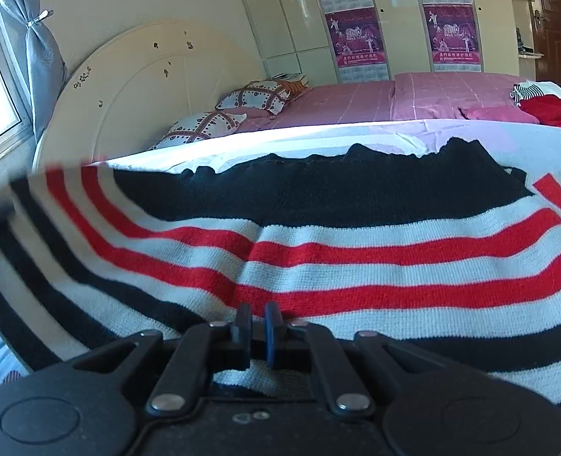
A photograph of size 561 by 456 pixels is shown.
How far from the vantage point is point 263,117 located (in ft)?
4.813

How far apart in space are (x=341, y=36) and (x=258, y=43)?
69.1 cm

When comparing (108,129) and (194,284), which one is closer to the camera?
(194,284)

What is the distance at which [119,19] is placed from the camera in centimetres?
113.7

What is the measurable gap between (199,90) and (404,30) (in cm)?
156.9

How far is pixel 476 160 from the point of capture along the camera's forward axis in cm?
21.0

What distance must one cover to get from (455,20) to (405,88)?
1.143 m

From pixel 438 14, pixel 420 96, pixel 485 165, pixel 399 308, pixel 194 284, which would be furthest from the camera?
pixel 438 14

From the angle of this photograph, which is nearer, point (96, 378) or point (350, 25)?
point (96, 378)

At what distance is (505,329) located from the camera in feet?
0.358

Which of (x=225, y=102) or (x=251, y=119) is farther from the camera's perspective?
(x=225, y=102)

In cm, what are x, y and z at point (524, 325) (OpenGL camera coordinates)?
(11.3, -4.3, -10.6)

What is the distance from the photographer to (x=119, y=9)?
1120mm

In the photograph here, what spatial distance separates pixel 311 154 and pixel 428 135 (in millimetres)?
133

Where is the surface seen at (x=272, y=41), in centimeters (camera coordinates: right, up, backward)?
(-4.4, 152.6, -223.9)

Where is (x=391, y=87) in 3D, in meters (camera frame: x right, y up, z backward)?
(0.618, 0.774, -1.526)

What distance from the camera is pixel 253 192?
27.0cm

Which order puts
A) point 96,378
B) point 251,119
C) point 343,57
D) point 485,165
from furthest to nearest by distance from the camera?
point 343,57, point 251,119, point 485,165, point 96,378

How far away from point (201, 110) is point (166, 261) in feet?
5.412

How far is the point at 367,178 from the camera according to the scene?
241 millimetres

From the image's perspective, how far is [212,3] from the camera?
175.7cm

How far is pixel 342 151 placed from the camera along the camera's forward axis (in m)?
0.309

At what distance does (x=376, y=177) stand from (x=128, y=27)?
1590 millimetres
